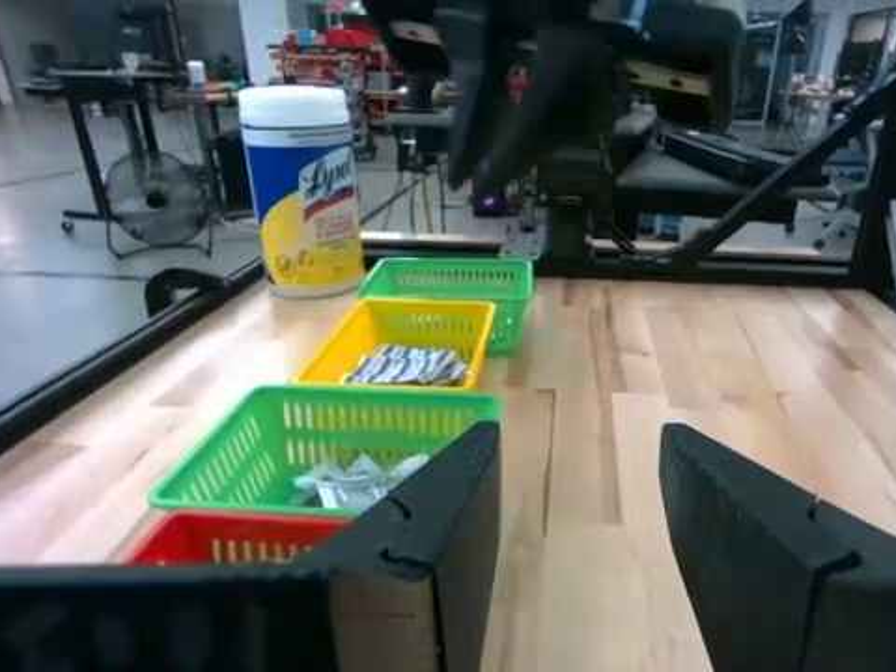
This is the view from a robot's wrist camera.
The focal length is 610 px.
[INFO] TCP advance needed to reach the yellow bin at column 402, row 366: 362 mm
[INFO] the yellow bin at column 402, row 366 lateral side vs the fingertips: left
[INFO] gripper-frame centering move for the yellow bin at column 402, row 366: 115 mm left / 132 mm down
